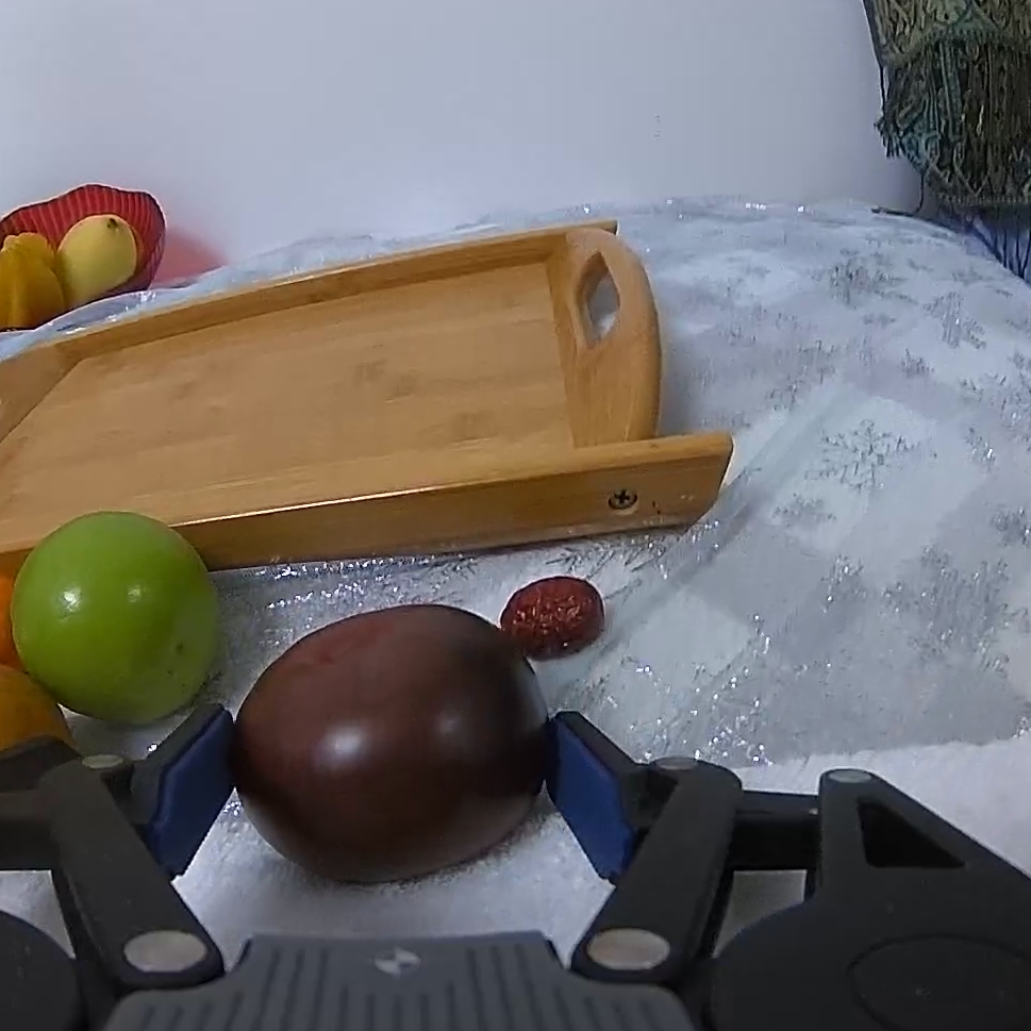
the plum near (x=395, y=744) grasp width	0.054 m
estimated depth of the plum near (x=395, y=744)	0.118 m
